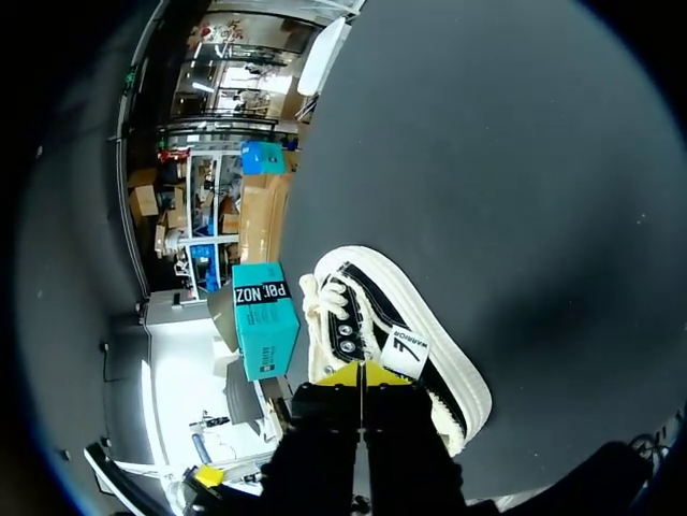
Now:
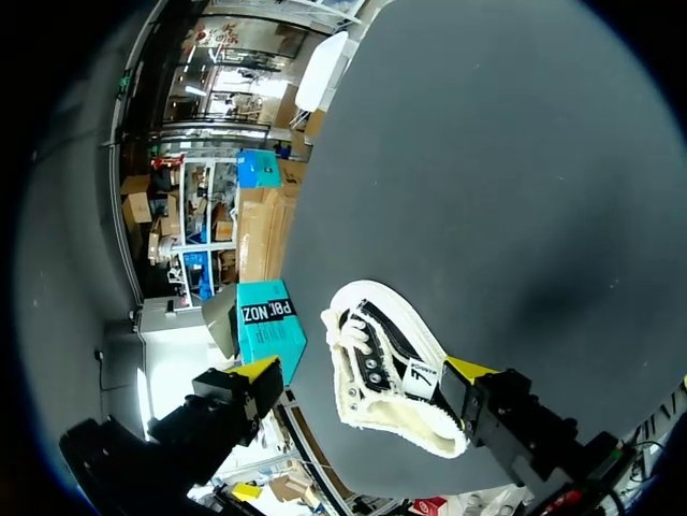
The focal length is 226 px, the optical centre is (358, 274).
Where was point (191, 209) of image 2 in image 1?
[198, 202]
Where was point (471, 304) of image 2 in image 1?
[469, 259]
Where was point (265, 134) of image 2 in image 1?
[271, 127]
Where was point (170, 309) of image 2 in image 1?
[176, 301]
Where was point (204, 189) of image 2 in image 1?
[211, 182]
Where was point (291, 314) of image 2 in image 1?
[285, 296]
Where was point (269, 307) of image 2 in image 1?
[263, 289]
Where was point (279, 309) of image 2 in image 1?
[273, 291]
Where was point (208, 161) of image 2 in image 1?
[215, 154]
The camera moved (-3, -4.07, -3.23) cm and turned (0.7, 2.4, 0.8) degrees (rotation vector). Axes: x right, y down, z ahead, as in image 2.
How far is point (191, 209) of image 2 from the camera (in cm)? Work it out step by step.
Same point in image 1: (198, 202)
Lens distortion: too large to triangulate
Depth by eye ≈ 213.3 cm
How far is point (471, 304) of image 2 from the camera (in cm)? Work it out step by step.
Same point in image 1: (469, 259)
Lens distortion: too large to triangulate
Depth by eye ≈ 20.0 cm
